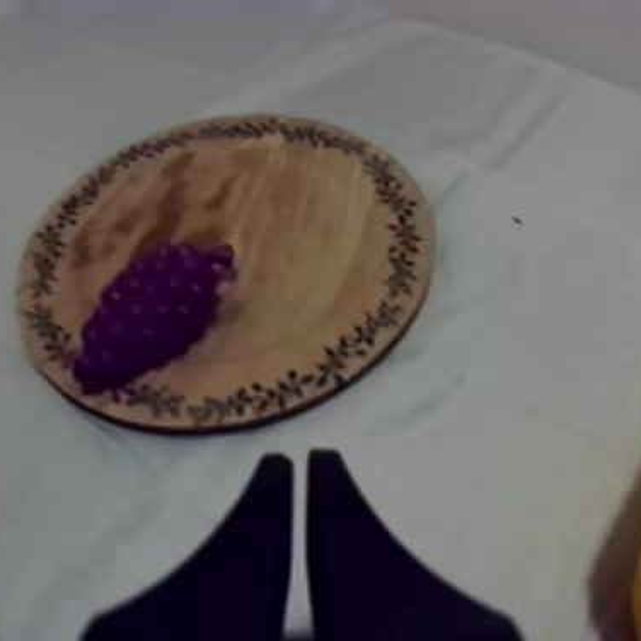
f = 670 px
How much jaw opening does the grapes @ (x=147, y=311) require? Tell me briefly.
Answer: Around 6.3 cm across.
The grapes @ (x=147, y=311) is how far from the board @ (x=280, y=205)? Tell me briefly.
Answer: That's roughly 15.6 cm.
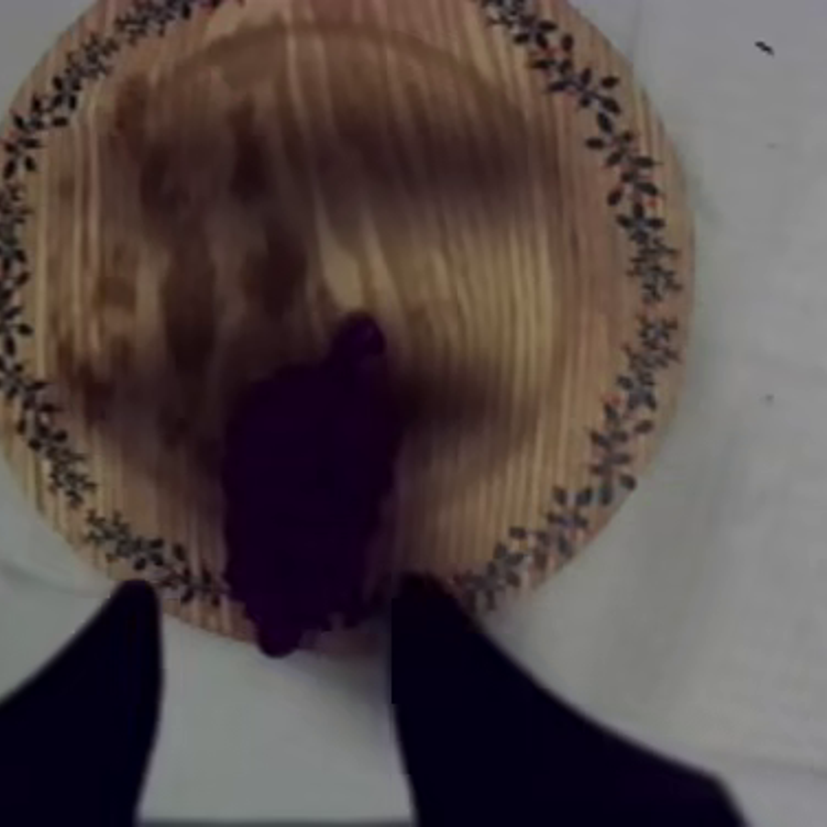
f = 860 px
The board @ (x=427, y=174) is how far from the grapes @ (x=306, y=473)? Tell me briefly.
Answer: That's roughly 12.8 cm.
